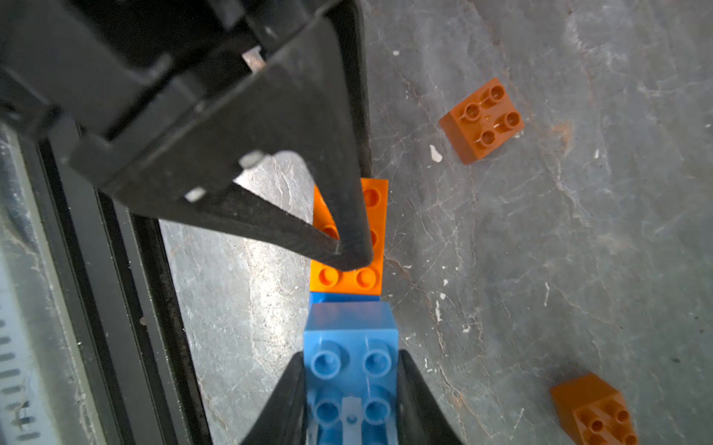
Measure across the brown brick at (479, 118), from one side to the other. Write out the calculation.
True span ≈ 3.2 cm
Edges: (465, 99), (499, 146)
Span in the image = √((499 - 465)² + (146 - 99)²) = 58 px
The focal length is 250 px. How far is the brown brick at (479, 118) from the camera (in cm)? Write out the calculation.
Depth = focal length × true span / span in the image = 250 × 3.2 / 58 = 13.8 cm
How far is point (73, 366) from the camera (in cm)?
16.8
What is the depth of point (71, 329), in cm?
16.9
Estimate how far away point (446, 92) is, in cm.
15.9
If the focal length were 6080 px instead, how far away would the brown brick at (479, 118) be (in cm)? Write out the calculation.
Depth = focal length × true span / span in the image = 6080 × 3.2 / 58 = 335.4 cm
